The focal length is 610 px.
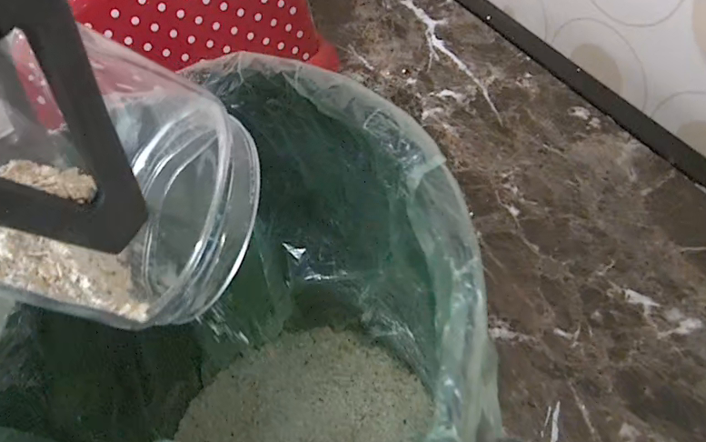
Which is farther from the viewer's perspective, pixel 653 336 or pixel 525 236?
pixel 525 236

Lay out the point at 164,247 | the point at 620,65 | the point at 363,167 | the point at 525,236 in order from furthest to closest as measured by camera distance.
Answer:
the point at 620,65 → the point at 525,236 → the point at 363,167 → the point at 164,247

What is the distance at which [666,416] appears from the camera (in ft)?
1.364

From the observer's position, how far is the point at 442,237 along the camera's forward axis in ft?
0.667

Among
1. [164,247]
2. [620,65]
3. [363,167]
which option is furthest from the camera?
[620,65]

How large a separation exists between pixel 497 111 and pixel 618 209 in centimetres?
12.3

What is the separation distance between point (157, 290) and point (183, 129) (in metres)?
0.049

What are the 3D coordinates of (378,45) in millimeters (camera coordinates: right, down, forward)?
(23, -169, 623)

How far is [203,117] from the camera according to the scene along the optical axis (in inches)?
7.61

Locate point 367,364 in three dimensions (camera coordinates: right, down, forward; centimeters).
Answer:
(0.5, 8.0, 40.0)

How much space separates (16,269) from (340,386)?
0.844ft

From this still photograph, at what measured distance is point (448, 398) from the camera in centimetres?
18.4

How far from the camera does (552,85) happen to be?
1.850ft

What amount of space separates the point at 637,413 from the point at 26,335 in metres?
0.351

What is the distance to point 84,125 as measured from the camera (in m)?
0.141

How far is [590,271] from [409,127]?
0.286m

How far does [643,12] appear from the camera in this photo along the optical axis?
510mm

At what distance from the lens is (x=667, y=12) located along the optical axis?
49.3 cm

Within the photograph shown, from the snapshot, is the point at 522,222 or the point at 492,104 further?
the point at 492,104

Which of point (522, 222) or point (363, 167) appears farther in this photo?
point (522, 222)

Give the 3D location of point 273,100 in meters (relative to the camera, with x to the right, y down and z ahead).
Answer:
(-0.035, -0.049, 0.258)

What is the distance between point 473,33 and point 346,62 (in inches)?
4.97

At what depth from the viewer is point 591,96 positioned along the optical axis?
57.2 cm
